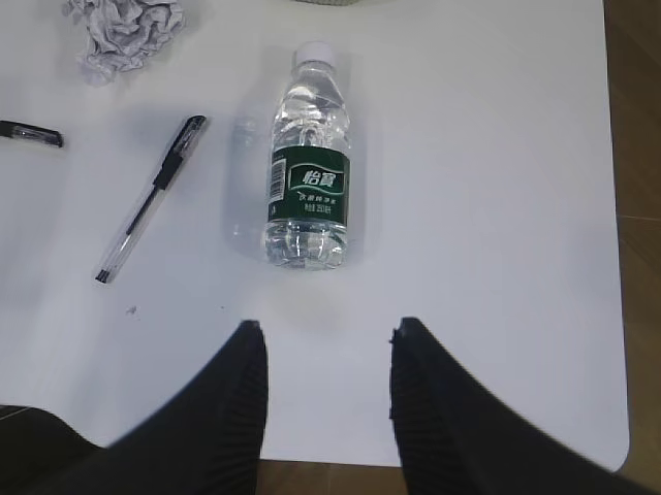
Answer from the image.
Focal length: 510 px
Prompt: Quick one: is the bottle near (308, 191) under 2 cm wide? True or false?
Response: False

Prompt: wondering how long the bottle near (308, 191) is
Give it in centimetres.
Response: Roughly 17.8 cm

Prompt: Camera-to-bottle near (308, 191) range? Give it in centimetres.
Response: Roughly 35.5 cm

